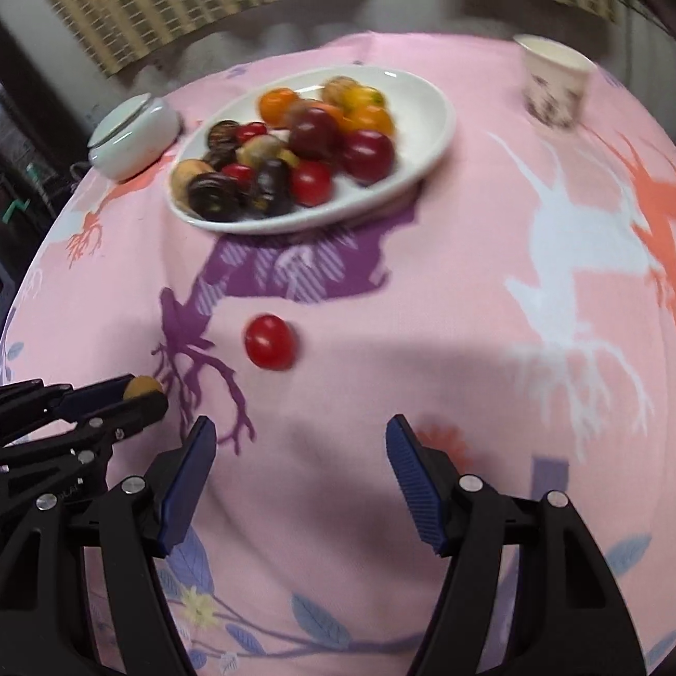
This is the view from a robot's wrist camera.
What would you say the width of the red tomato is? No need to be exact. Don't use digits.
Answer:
three centimetres
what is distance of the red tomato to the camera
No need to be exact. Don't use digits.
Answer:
seventeen centimetres
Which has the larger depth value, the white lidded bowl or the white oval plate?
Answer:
the white lidded bowl
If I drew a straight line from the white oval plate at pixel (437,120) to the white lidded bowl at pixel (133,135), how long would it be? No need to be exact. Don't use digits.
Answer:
thirty-five centimetres
